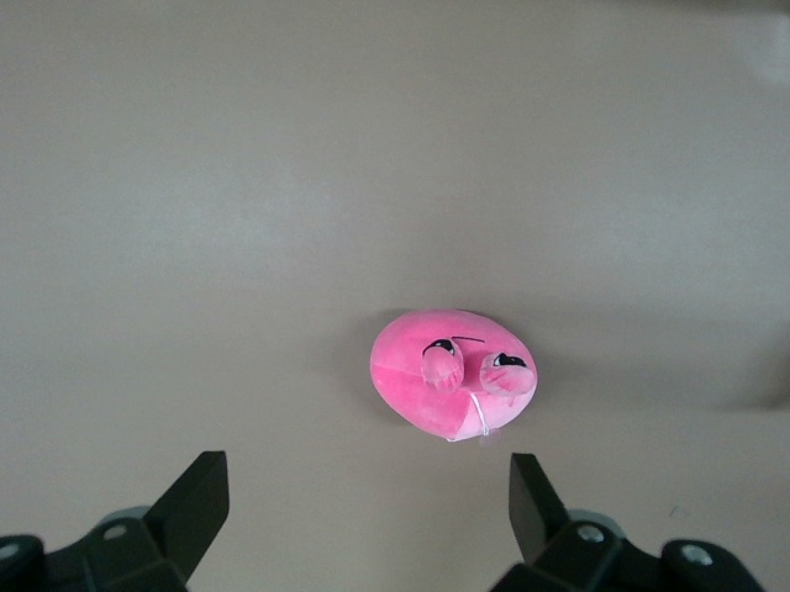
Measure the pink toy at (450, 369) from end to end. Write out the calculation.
Physical size ≈ 16.8 cm
Endpoints: (392, 323), (511, 418)
Apparent size = sqrt((511 - 392)^2 + (418 - 323)^2) = 152 px
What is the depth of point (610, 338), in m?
0.633
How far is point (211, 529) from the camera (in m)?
0.140
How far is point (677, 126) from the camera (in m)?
0.608
